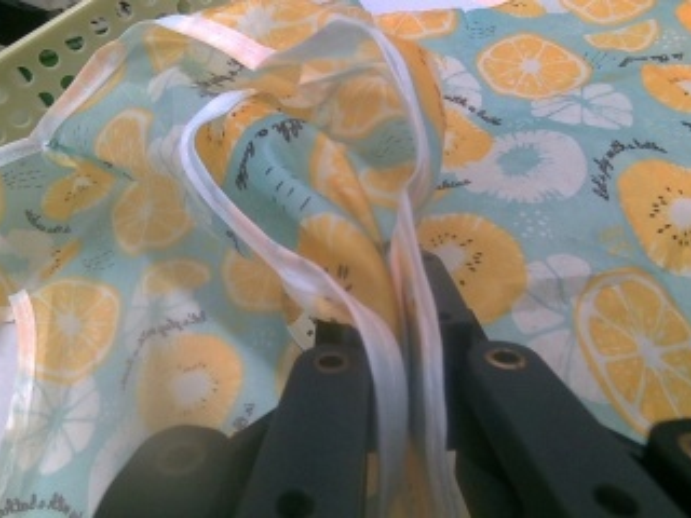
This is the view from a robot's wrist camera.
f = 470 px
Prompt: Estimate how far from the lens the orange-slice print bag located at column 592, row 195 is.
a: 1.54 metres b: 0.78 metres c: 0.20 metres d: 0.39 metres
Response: c

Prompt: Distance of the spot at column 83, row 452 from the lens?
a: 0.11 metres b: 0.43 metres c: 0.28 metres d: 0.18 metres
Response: d

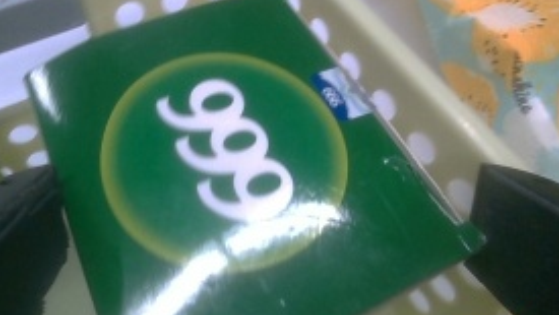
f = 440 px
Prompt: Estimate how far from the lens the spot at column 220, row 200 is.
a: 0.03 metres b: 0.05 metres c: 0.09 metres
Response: c

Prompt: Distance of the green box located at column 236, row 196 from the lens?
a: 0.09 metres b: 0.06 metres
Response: a

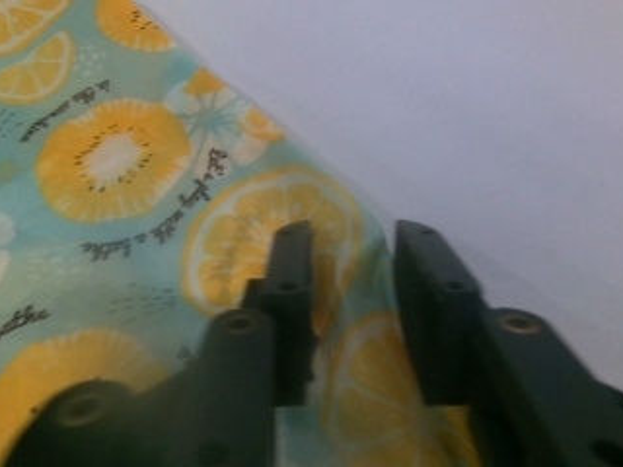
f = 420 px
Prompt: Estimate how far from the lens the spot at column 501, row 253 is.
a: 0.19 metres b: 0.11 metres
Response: b

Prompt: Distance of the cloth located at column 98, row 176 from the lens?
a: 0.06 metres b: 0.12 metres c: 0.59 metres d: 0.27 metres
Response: b

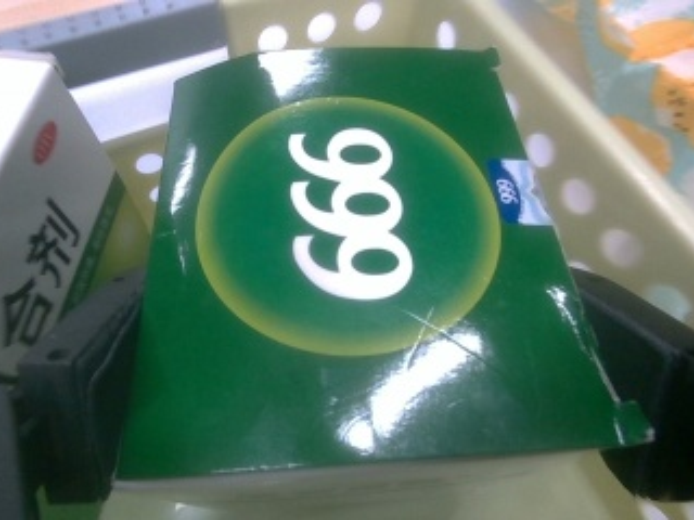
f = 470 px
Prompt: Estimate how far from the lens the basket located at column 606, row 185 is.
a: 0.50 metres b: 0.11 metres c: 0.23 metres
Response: b

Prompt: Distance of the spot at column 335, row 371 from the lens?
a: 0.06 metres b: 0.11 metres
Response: a

